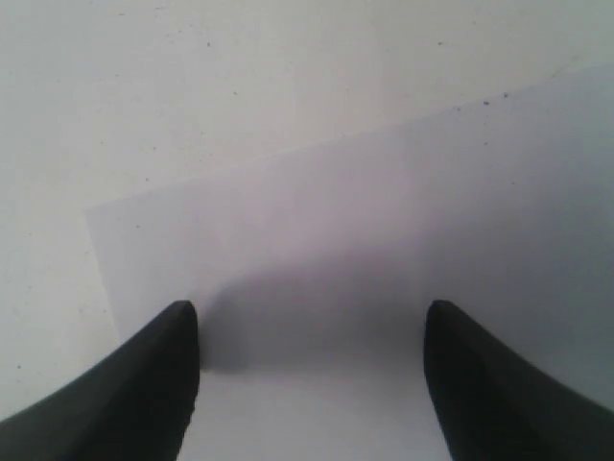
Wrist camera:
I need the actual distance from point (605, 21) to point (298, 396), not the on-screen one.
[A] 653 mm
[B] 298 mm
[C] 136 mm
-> [C]
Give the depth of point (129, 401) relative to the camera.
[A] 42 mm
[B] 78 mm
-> [B]
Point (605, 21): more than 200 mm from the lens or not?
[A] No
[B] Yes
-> [A]
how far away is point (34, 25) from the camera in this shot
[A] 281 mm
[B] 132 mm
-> [B]
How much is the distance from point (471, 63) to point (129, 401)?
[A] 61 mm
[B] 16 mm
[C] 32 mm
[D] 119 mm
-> [D]
